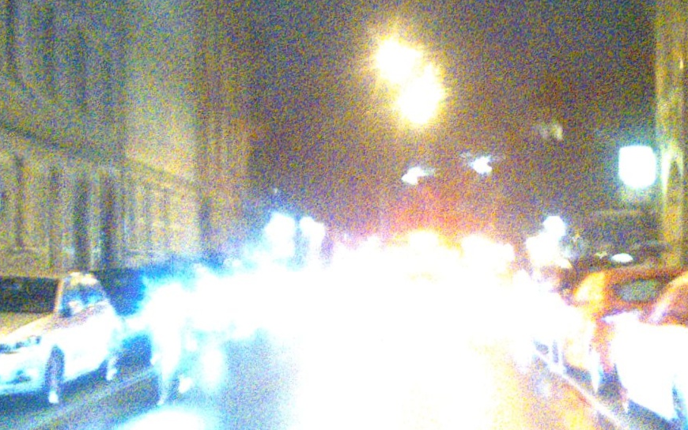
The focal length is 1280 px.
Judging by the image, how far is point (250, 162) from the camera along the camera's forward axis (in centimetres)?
6504

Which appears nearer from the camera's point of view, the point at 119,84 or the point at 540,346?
the point at 540,346

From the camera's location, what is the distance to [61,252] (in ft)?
106

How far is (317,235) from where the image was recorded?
6554 centimetres

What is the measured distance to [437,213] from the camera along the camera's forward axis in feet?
252

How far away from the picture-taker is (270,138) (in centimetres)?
6998

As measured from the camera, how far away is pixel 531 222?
67.3 m

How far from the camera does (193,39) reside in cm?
5153

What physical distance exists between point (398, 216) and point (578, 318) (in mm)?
59835

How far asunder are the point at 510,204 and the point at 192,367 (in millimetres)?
52844

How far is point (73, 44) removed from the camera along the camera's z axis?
33918mm

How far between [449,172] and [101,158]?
140 ft

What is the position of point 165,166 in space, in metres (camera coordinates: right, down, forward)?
(-6.05, -1.57, 44.47)

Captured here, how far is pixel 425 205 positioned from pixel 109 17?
41168mm

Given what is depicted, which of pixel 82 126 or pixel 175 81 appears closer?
pixel 82 126

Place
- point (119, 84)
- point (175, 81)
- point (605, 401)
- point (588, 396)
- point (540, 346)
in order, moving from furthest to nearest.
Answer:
point (175, 81) → point (119, 84) → point (540, 346) → point (588, 396) → point (605, 401)

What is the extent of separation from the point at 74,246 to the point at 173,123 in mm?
12776

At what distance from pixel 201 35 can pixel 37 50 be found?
2251 cm

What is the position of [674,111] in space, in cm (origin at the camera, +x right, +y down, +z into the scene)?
(783, -236, 2990)

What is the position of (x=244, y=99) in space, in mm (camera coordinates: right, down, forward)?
(-4787, -5355, 63178)

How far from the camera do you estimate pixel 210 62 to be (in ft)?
181

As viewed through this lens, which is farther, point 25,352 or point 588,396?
point 588,396

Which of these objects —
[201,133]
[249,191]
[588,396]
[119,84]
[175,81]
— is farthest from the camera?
[249,191]
